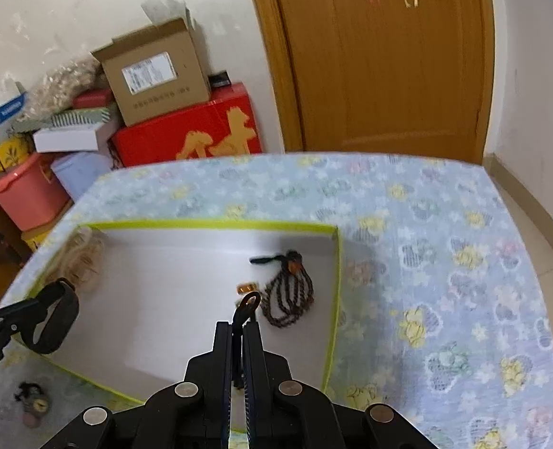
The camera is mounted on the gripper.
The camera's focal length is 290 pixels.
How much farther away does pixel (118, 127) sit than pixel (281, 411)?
About 646 mm.

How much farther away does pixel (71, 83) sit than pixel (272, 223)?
About 309 mm.

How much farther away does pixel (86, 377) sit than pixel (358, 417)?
About 110 mm.

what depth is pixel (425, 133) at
About 994 mm.

